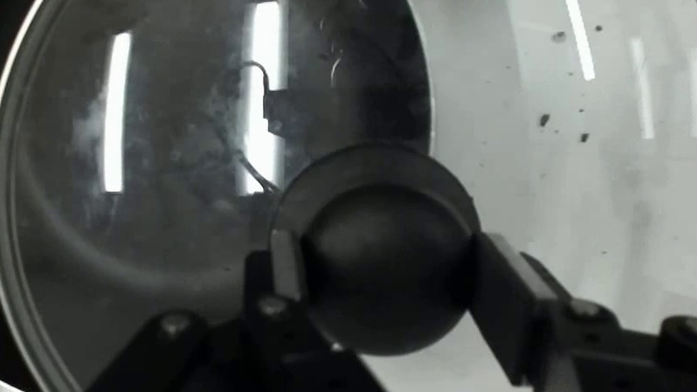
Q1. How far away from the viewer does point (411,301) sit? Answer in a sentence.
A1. The camera sees point (411,301) at a depth of 16.2 cm.

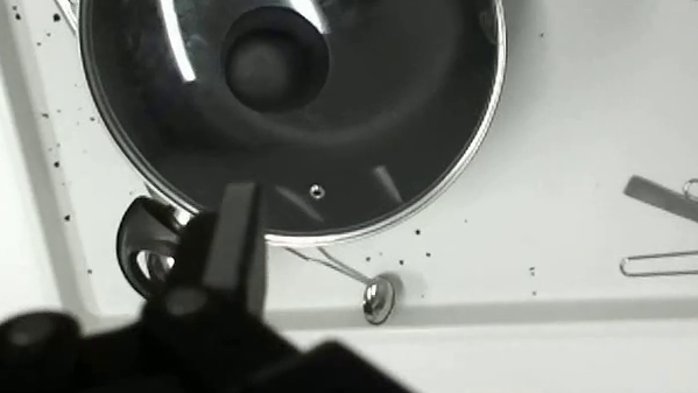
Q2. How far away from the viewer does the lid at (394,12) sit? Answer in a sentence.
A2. The camera sees the lid at (394,12) at a depth of 57.2 cm.

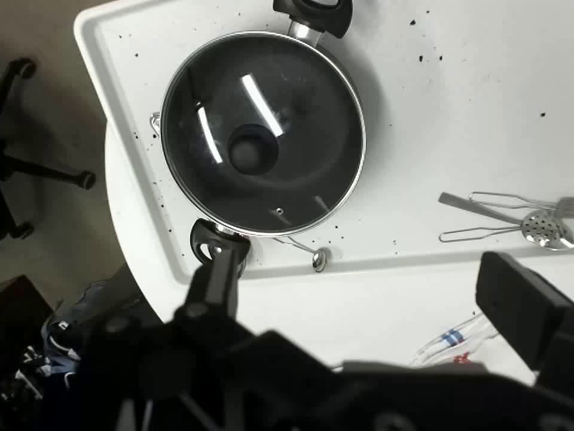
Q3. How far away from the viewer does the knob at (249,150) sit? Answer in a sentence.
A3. The camera sees the knob at (249,150) at a depth of 46.9 cm.

